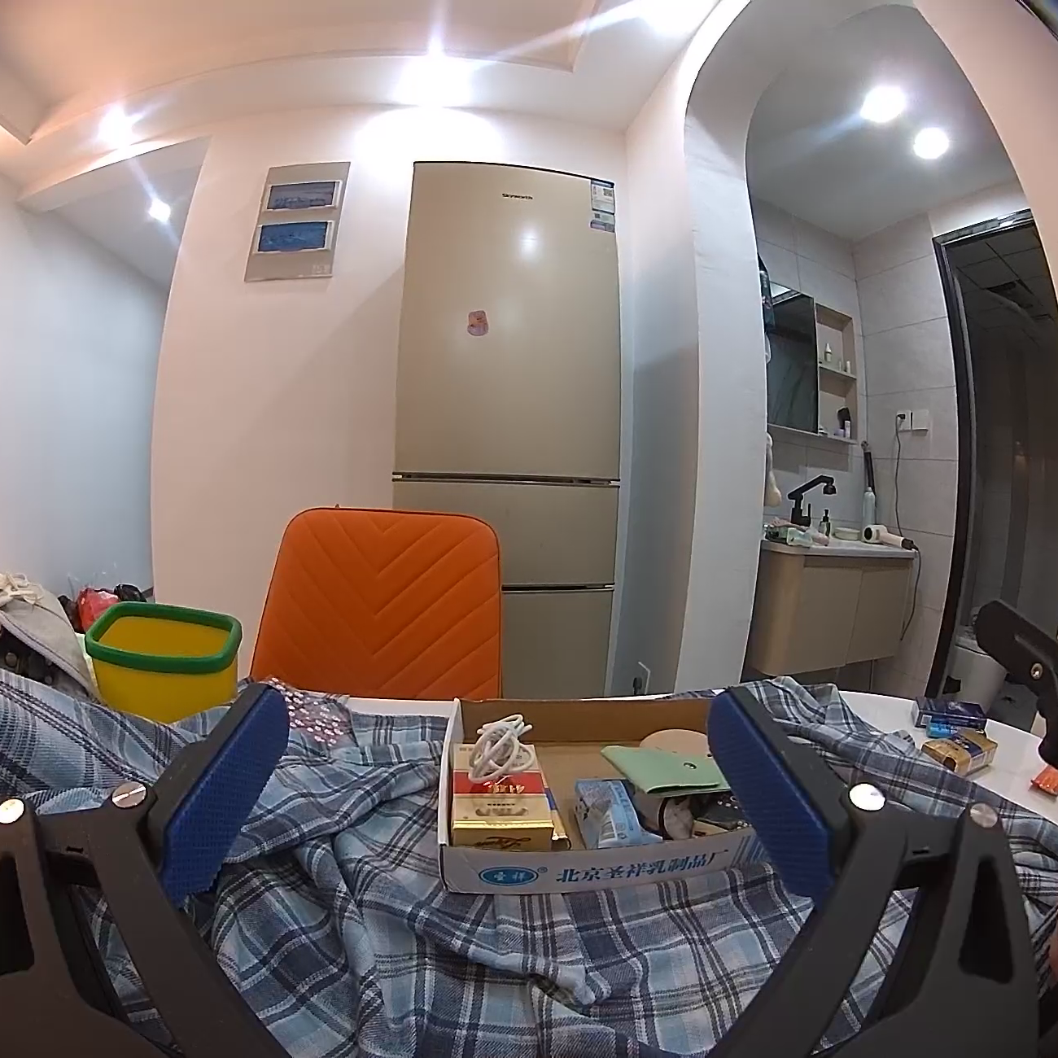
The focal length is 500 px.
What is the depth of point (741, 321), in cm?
118.7
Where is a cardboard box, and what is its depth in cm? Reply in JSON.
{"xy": [570, 732], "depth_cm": 39.9}
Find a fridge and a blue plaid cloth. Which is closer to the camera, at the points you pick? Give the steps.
Fridge: pixel (507, 354), depth: about 105.0 cm
Blue plaid cloth: pixel (331, 920), depth: about 19.1 cm
Comparison: 19.1 < 105.0
Closer: blue plaid cloth
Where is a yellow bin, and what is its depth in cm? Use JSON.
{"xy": [163, 662], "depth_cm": 31.0}
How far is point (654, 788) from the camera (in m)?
0.267
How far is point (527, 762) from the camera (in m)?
0.296
